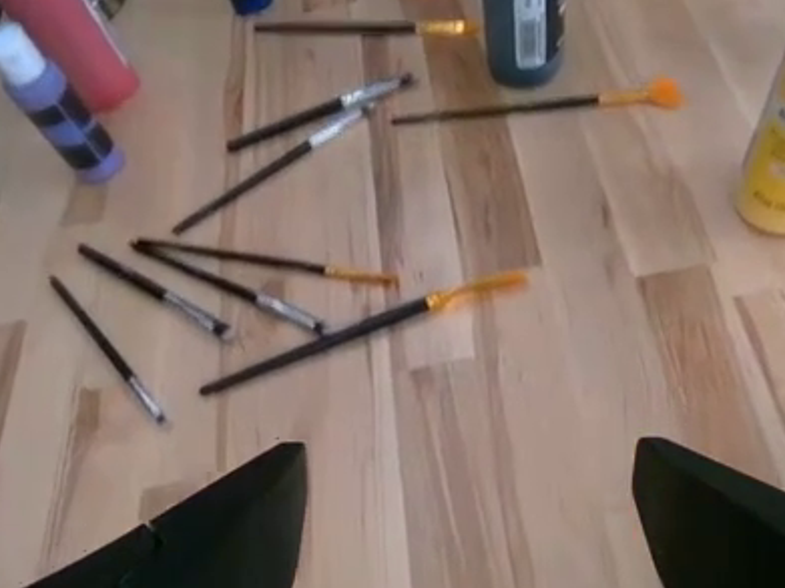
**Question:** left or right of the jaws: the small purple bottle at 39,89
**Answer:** left

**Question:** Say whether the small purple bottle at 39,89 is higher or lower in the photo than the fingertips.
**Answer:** higher

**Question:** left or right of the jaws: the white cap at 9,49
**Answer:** left

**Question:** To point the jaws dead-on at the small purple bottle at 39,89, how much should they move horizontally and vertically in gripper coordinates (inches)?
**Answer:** left 9.3 inches / up 2.6 inches

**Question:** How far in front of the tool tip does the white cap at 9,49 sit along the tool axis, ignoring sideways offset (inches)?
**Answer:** 12.0 inches

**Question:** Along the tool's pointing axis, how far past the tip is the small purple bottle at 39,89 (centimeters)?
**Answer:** 31.5 centimeters

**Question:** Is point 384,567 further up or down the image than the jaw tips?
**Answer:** down

